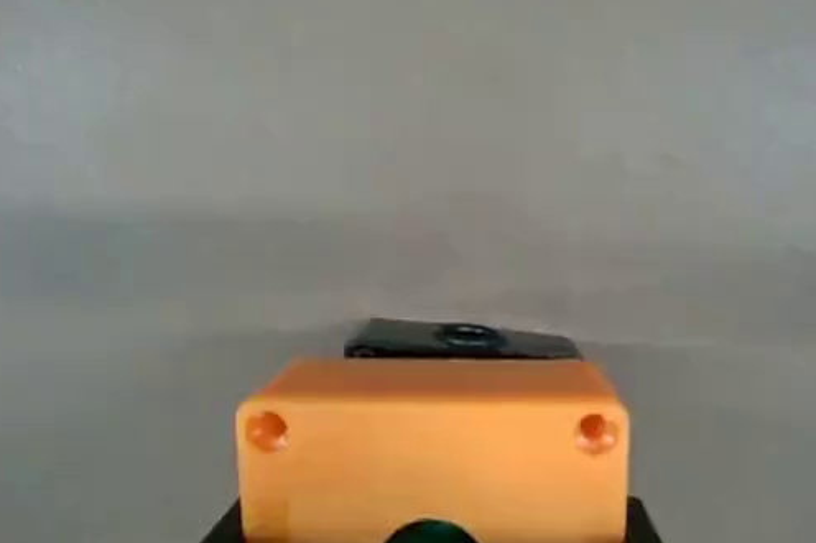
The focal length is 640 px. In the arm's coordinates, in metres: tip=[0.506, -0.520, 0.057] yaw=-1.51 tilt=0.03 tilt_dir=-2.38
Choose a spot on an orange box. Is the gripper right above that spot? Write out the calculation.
Orange box: pixel (431, 525)
Going straight down, the gripper lands at: (444, 512)
Offset right in the picture ≈ 0.000 m
Offset up in the picture ≈ 0.011 m (measured in the arm's xy plane; from this camera angle, the point appears below the landing spot)
Picture right, in the arm's axes = (cos(yaw), sin(yaw)) = (cos(-1.51), sin(-1.51)) = (0.061, -0.998)
Picture up, in the arm's axes = (-sin(yaw), cos(yaw)) = (0.998, 0.061)
Move = offset right * picture right + offset up * picture up = 0.000 * (0.061, -0.998) + 0.011 * (0.998, 0.061) = (0.011, 0.001) m
Target = tip + move = (0.506, -0.520) + (0.011, 0.001) = (0.517, -0.519) m
Length of the move = sqrt(0.011^2 + 0.001^2) = 0.011 m
Lined up (within 0.02 m)? 0.011 < 0.02, so yes
